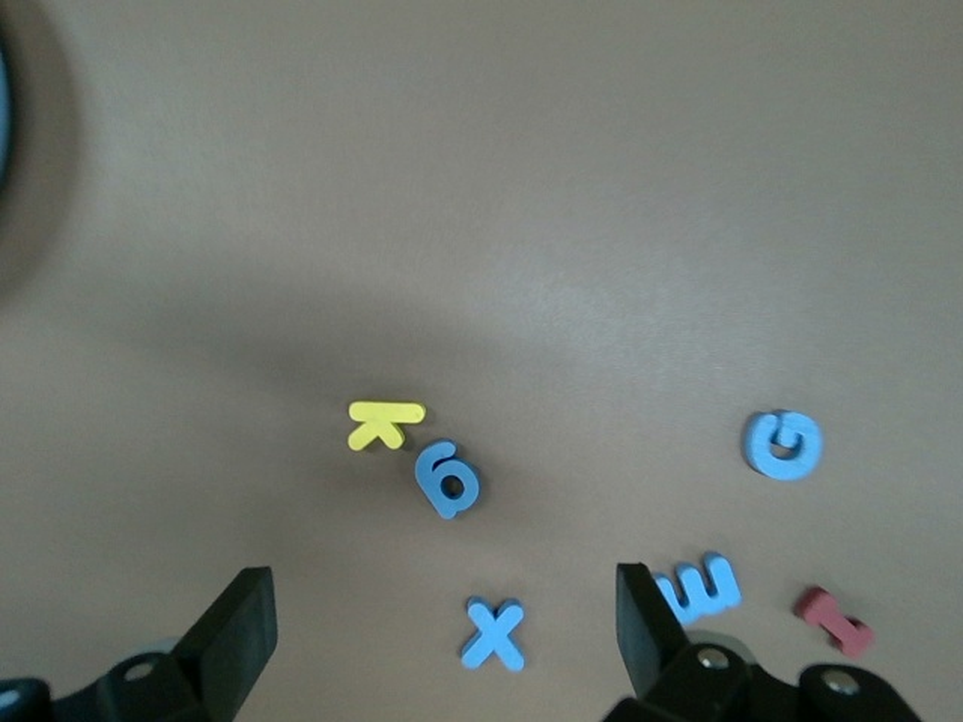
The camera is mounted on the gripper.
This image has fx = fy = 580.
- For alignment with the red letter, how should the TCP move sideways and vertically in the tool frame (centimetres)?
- right: 17.0 centimetres; down: 6.9 centimetres
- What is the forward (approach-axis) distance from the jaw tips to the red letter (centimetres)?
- ~9.1 centimetres
